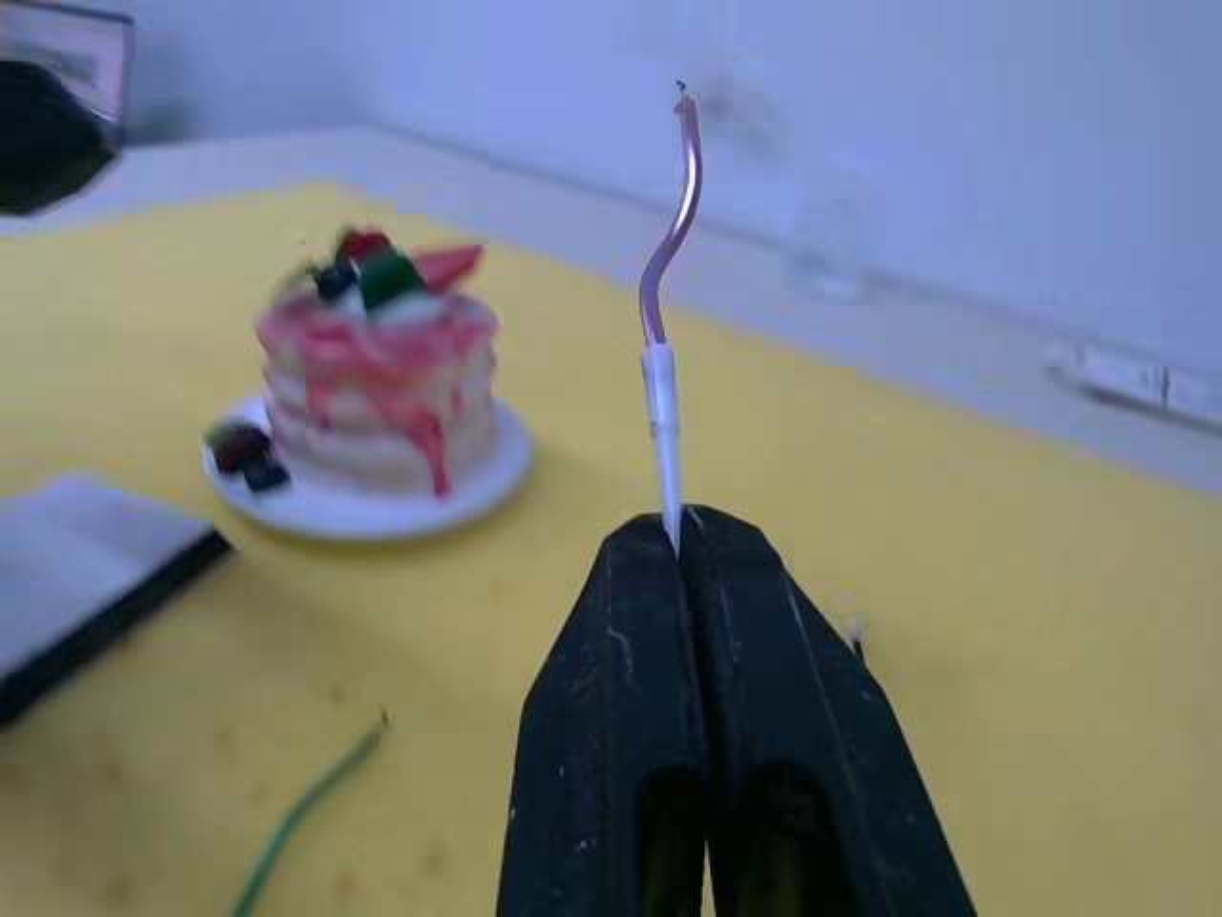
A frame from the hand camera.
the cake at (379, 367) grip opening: 0.078 meters
